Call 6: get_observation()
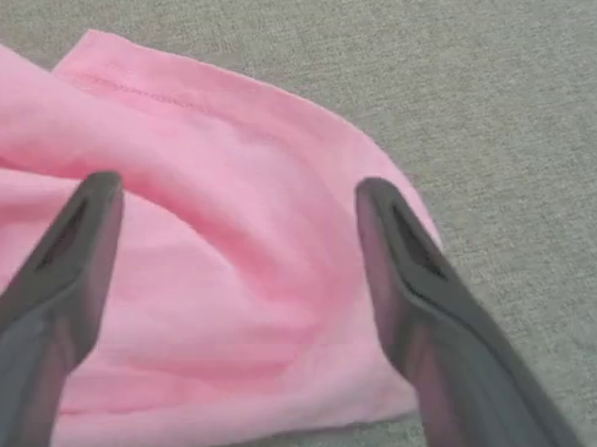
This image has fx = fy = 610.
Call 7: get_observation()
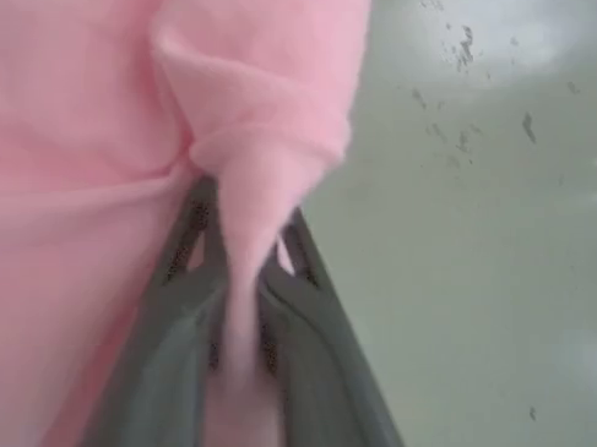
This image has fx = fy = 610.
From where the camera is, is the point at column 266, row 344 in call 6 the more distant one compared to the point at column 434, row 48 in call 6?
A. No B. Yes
A.
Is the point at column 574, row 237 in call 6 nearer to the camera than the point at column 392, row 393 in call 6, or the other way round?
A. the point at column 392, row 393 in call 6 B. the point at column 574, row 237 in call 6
A.
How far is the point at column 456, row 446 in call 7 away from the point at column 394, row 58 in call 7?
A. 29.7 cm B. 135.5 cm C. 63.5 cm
C.
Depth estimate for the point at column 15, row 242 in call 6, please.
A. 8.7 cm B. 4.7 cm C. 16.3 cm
C.
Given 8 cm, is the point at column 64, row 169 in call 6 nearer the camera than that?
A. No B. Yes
A.
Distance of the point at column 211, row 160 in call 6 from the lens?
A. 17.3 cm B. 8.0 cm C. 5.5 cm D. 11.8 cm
A.
